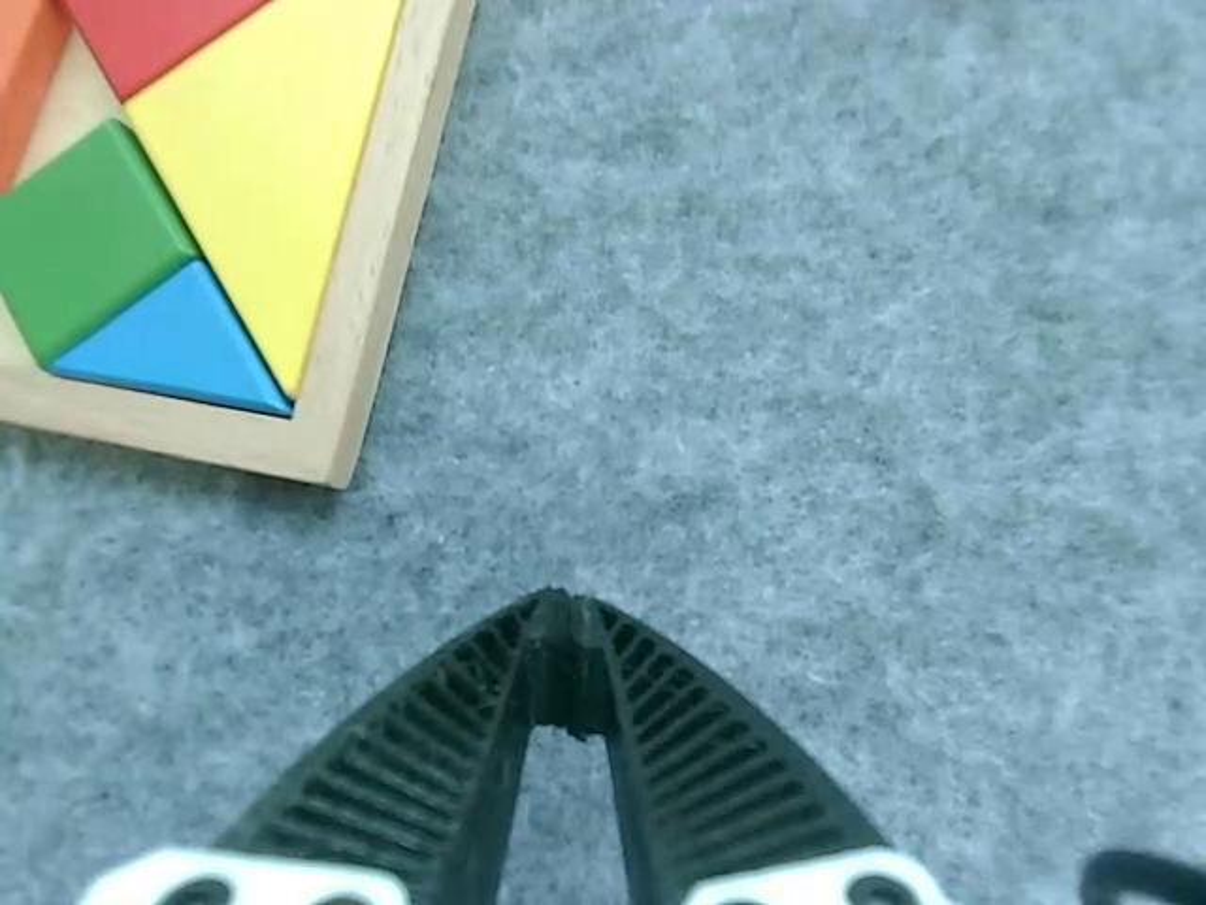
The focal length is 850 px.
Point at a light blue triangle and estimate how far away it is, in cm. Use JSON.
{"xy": [181, 344], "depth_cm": 14.8}
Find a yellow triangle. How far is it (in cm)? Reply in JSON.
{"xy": [253, 131], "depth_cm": 15.3}
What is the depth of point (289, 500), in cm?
15.1
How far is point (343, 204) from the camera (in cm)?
14.8
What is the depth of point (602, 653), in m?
0.111
